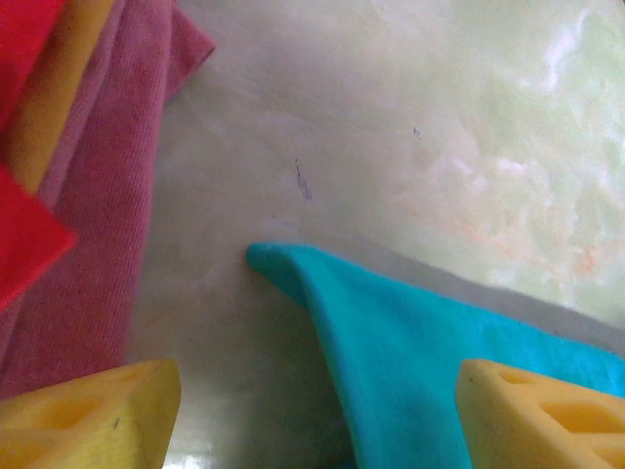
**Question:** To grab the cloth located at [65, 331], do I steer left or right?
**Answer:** left

